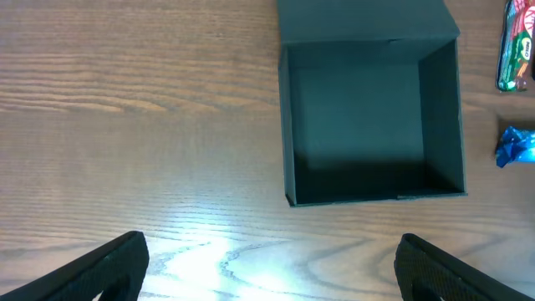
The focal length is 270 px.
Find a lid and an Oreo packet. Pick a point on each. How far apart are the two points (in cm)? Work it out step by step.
Lid: pixel (314, 20), depth: about 31.1 cm
Oreo packet: pixel (513, 72), depth: about 36.2 cm
Gap in the image plane: about 28.0 cm
Depth gap = 36.2 - 31.1 = 5.1 cm
Total distance = sqrt(gap in the image plane^2 + depth gap^2) = sqrt(28.0^2 + 5.1^2) = 28.5 cm
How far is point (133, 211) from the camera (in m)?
0.375
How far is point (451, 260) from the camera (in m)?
0.072
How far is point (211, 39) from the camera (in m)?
0.377
